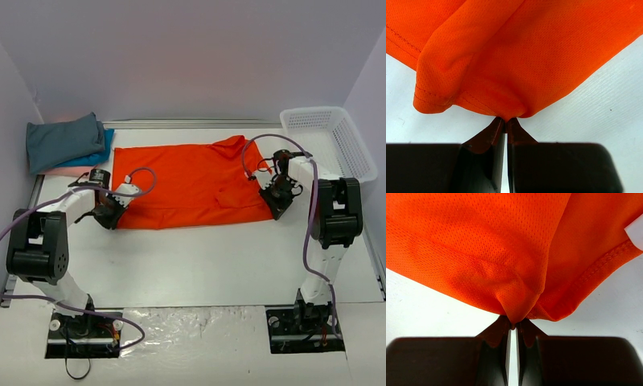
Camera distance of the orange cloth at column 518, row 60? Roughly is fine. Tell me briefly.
Somewhere near 118 mm.
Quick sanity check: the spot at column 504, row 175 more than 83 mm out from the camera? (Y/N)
Y
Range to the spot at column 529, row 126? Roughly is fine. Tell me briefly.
Its depth is about 158 mm.
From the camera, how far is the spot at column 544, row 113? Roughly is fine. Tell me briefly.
Looks like 150 mm.
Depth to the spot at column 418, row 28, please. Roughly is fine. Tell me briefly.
Somewhere near 110 mm.
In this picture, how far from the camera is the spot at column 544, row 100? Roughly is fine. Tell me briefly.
Depth: 131 mm.
